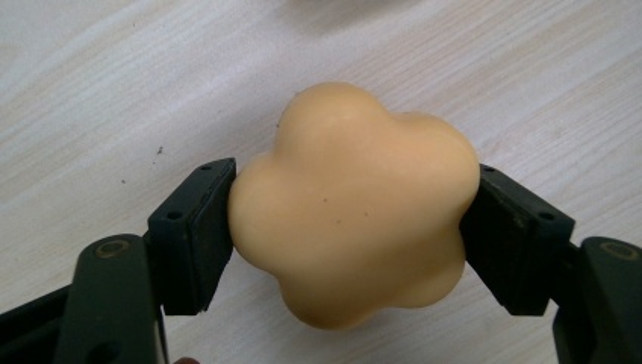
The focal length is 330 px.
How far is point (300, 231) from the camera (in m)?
0.079
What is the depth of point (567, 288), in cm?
6.9
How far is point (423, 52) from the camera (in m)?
0.139
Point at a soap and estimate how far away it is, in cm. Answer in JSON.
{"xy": [350, 200], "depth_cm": 7.7}
